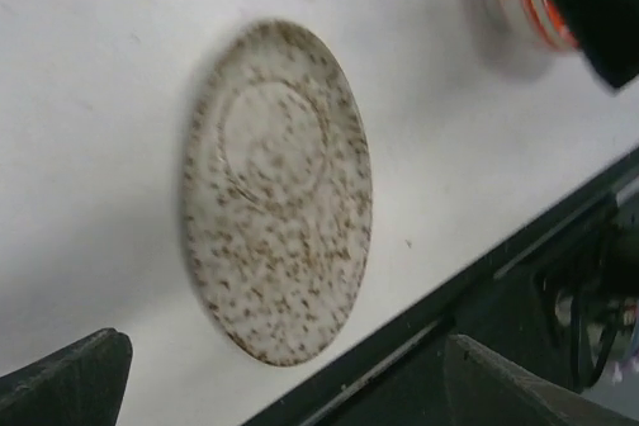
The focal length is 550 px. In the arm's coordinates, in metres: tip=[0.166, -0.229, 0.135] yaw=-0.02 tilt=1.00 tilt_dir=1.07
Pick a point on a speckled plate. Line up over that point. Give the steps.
Speckled plate: pixel (277, 189)
Spot straight below the gripper: (134, 307)
Gap right in the image ≈ 0.074 m
Gap up in the image ≈ 0.059 m
Image right, in the arm's axes = (cos(yaw), sin(yaw)) = (cos(-0.02), sin(-0.02)) = (1.000, -0.020)
Image up, in the arm's axes = (-sin(yaw), cos(yaw)) = (0.020, 1.000)
Move = gap right × image right + gap up × image up = 0.074 × (1.000, -0.020) + 0.059 × (0.020, 1.000) = (0.075, 0.058) m
Goal = tip + move = (0.166, -0.229) + (0.075, 0.058) = (0.241, -0.171) m
Length of the move = √(0.075² + 0.058²) = 0.095 m
Already lined up (within 0.02 m)? 0.095 ≥ 0.02, so no
